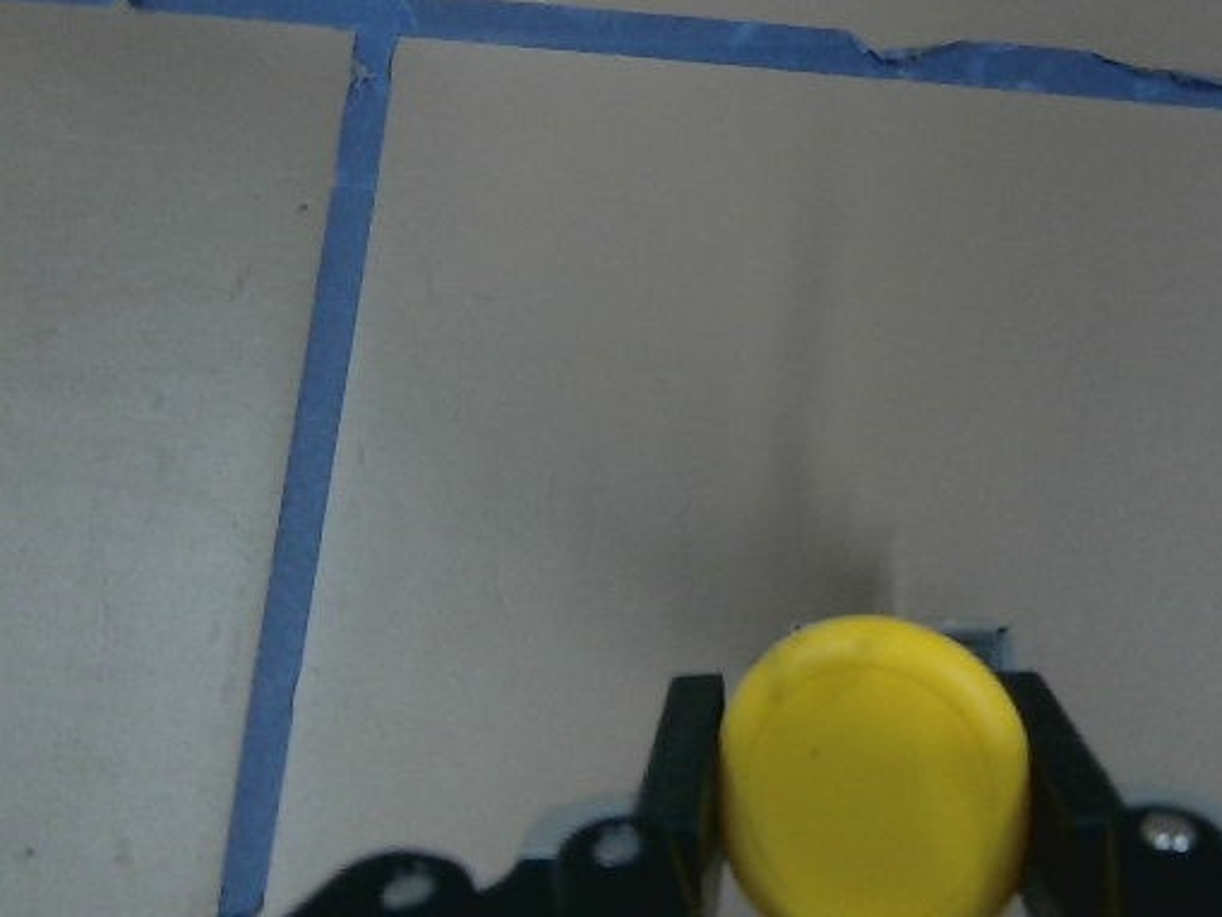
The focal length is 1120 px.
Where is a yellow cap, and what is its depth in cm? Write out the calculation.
Location: (872, 742)
Endpoints: (723, 766), (1026, 766)
Size in pixels = 1026 - 723 = 303 px
Actual size ~ 3.6 cm
Distance = focal length * actual size / size in pixels = 1120 * 3.6 / 303 = 13.3 cm
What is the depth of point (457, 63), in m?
0.244
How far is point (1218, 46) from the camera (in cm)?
22.9
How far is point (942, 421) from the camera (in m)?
0.228
